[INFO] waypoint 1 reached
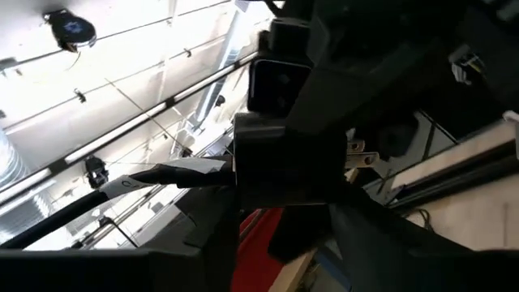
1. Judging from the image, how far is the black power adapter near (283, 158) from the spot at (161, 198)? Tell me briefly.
About 16 ft apart.
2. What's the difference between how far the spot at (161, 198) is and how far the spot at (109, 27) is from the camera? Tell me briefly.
Around 6 ft deeper.
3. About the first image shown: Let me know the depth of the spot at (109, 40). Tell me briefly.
9 ft.
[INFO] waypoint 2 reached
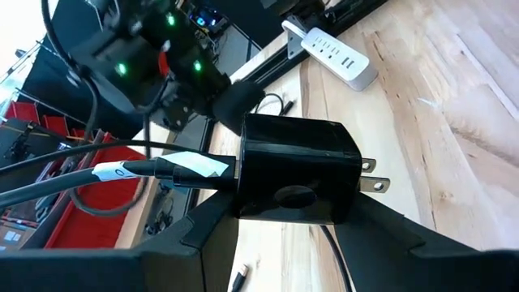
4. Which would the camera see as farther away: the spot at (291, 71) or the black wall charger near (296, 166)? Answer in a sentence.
My answer is the spot at (291, 71).
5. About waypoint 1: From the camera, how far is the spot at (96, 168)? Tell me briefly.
12 ft.
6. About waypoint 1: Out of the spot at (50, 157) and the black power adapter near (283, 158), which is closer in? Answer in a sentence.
The black power adapter near (283, 158) is closer.
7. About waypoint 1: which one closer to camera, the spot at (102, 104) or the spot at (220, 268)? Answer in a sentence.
The spot at (220, 268) is closest.
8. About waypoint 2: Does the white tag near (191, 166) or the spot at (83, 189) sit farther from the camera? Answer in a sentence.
The more distant is the spot at (83, 189).
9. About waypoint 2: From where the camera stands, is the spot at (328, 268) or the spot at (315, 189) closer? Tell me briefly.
the spot at (315, 189)
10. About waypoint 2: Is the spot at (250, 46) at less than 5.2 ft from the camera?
No
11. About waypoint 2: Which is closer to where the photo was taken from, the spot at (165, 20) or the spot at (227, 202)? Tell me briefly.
The spot at (227, 202), by the look of it.
